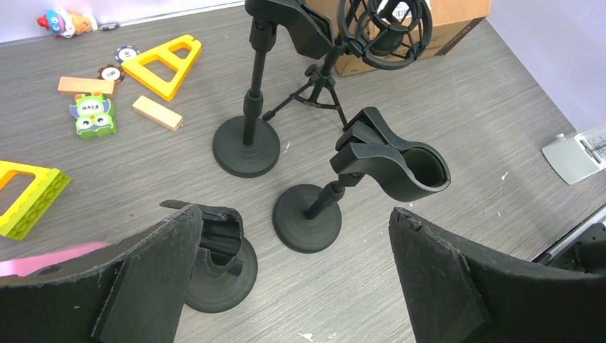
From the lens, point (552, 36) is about 73 cm away.
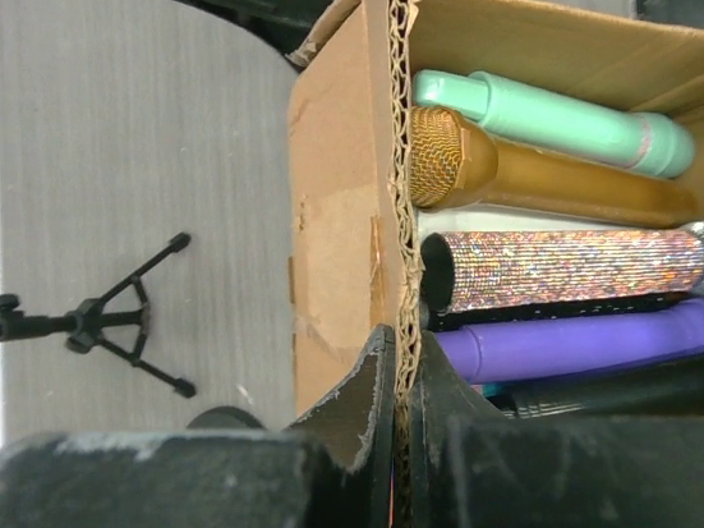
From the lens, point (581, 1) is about 43 cm away.
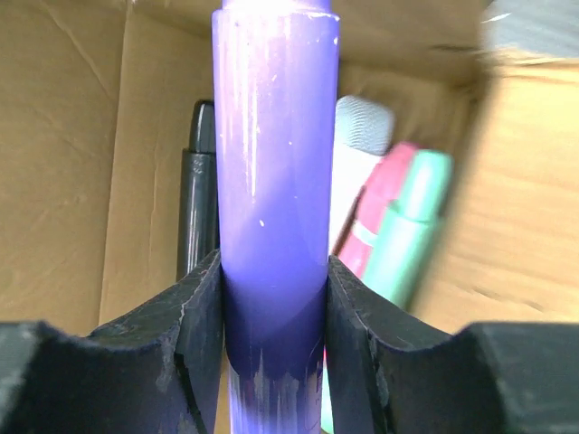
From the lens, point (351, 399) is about 8 cm away.
